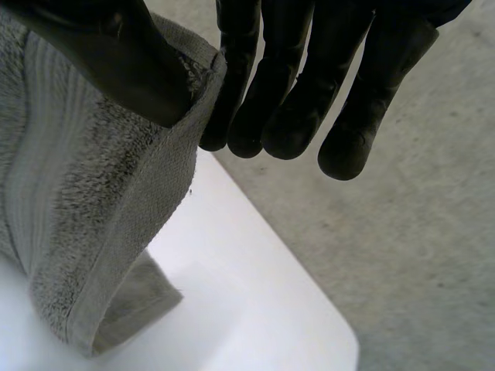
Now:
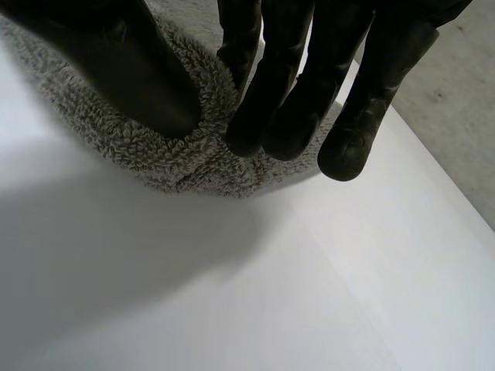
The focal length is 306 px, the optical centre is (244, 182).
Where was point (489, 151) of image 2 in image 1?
[299, 212]
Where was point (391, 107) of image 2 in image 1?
[229, 178]
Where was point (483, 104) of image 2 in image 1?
[289, 176]
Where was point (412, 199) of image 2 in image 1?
[216, 255]
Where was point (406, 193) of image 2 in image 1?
[211, 250]
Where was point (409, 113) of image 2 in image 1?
[243, 183]
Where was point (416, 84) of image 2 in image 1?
[245, 160]
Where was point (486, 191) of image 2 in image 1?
[302, 244]
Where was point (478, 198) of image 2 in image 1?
[298, 250]
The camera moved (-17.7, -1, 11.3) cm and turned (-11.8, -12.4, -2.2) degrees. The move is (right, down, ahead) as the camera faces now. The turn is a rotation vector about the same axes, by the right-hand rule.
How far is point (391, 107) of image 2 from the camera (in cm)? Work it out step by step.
In image 1: (229, 178)
Lens distortion: small
Corrected for the turn = (229, 178) rotated by (11.8, 12.4, 2.2) degrees = (298, 114)
Disparity in x = 298 - 391 = -93 px
Pixels from centre = 298 - 244 = 54 px
Depth = (focal length * move right - pixels from centre * move ahead) / disparity = (306 * (-17.7) - 54 * 11.3) / (-93) = (-5416.2 - 610.2) / (-93) = -6026.4 / (-93) = 64.8 cm
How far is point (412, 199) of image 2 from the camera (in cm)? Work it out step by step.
In image 1: (216, 255)
Lens distortion: small
Corrected for the turn = (216, 255) rotated by (11.8, 12.4, 2.2) degrees = (281, 191)
Disparity in x = 281 - 412 = -131 px
Pixels from centre = 281 - 244 = 37 px
Depth = (focal length * move right - pixels from centre * move ahead) / disparity = (306 * (-17.7) - 37 * 11.3) / (-131) = (-5416.2 - 418.1) / (-131) = -5834.3 / (-131) = 44.5 cm
